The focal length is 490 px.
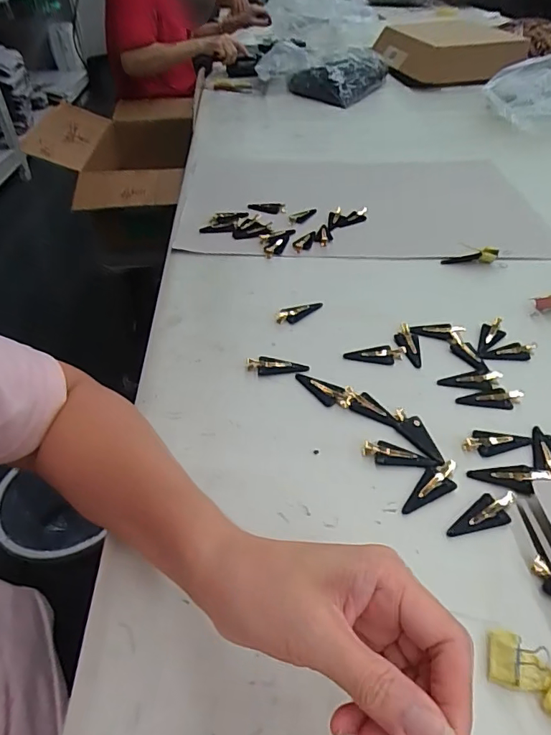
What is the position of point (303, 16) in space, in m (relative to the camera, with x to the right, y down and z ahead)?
(0.097, -1.237, 1.718)

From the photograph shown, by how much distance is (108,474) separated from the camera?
0.317 m

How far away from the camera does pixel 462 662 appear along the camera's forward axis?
0.196m

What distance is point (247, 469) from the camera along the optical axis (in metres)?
0.403

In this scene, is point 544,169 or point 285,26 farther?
point 285,26

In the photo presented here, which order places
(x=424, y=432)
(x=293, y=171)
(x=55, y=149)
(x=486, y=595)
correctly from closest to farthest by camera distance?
(x=486, y=595) → (x=424, y=432) → (x=293, y=171) → (x=55, y=149)

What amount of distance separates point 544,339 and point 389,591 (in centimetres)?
41.2

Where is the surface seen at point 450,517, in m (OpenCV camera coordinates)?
(0.132, 0.114, 0.368)

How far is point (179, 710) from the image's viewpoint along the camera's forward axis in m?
0.275

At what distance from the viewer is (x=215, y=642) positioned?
0.994ft

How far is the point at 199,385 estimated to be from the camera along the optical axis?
1.548ft

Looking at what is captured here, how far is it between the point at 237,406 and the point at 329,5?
1.730m

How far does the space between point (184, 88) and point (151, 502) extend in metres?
1.603

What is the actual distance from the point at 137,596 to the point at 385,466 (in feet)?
0.694

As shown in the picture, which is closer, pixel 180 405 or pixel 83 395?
pixel 83 395

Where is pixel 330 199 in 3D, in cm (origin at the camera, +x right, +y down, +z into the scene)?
(11.0, -33.6, 97.2)

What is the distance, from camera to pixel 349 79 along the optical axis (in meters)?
1.204

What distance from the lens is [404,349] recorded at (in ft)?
1.668

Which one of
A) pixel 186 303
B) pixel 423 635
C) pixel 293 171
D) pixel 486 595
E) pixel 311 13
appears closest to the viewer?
pixel 423 635

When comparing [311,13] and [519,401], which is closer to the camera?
[519,401]

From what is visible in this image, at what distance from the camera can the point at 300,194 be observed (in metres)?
0.998

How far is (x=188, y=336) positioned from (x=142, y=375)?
0.245 ft

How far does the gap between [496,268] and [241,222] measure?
0.366m
